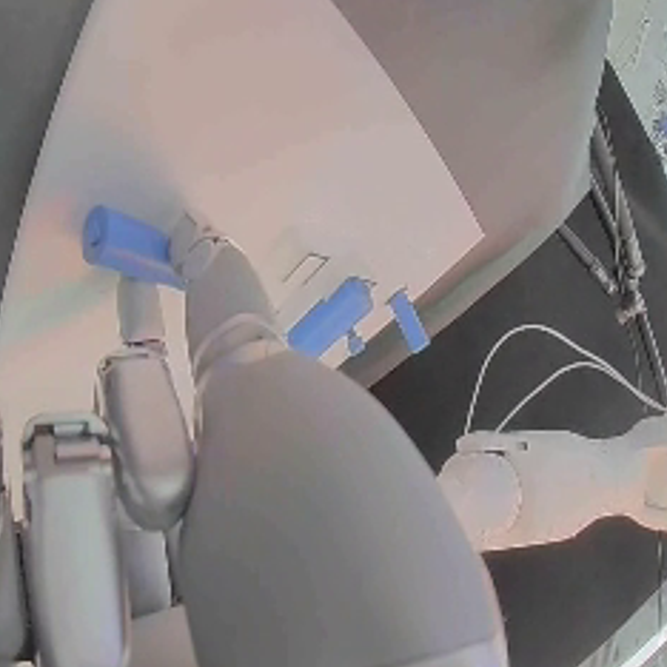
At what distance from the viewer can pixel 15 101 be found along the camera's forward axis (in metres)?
0.062

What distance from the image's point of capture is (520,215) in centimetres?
42.9

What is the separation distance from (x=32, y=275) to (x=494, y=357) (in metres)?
0.825

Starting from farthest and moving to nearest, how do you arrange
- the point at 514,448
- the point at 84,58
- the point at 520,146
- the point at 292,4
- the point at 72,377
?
the point at 514,448 > the point at 520,146 > the point at 72,377 > the point at 292,4 > the point at 84,58

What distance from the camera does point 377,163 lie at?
0.174 m

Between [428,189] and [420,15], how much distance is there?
4.34 inches

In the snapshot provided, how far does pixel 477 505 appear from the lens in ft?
1.313

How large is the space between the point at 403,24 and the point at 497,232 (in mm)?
342

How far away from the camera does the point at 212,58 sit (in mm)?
87

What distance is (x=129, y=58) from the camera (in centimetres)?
7.2

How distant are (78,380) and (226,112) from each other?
0.415 feet

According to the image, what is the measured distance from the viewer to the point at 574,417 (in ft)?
2.415

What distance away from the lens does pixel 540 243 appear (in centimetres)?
72.4

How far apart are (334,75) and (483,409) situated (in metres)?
0.789

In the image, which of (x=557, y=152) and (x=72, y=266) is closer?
(x=72, y=266)

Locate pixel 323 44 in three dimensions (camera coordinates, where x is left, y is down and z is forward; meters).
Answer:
(0.000, -0.069, 0.106)

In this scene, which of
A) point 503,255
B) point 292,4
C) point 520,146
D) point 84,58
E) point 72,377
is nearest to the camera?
point 84,58

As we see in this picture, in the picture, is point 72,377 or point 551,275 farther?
point 551,275

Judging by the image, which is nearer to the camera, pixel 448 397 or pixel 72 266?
pixel 72 266

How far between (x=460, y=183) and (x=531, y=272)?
23.59 inches

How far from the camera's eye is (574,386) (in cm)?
73.1

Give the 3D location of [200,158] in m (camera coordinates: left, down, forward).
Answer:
(0.039, -0.044, 0.109)

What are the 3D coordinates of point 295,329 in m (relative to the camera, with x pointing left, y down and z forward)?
(0.022, -0.002, 0.220)
